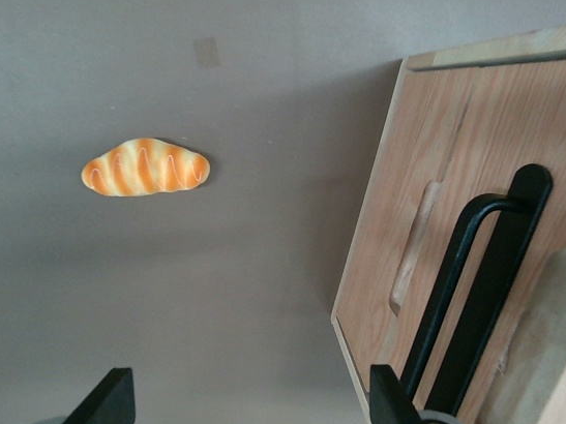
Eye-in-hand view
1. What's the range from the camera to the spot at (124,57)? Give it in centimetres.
The distance from the camera to the spot at (124,57) is 42.8 cm.
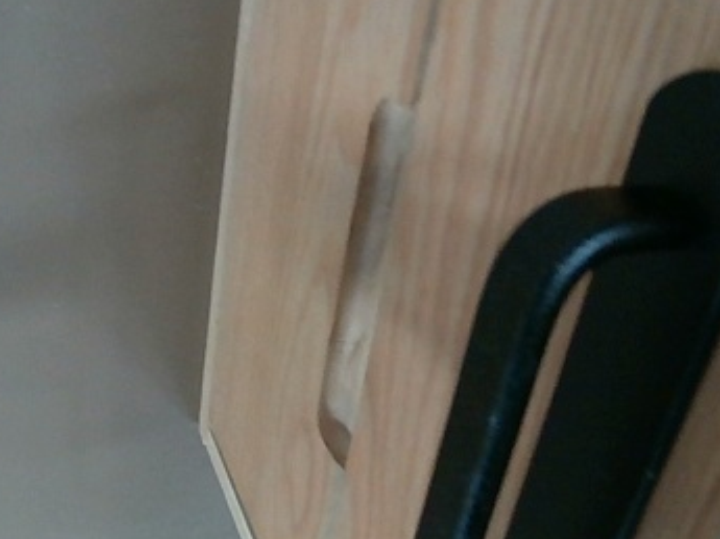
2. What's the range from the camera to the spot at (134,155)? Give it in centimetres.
The distance from the camera to the spot at (134,155) is 36.5 cm.
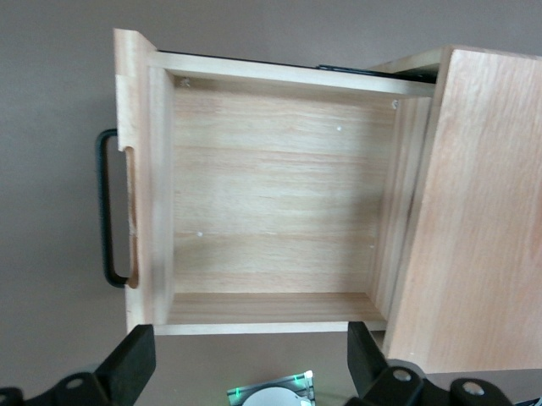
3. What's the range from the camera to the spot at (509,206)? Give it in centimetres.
The distance from the camera to the spot at (509,206) is 31.9 cm.
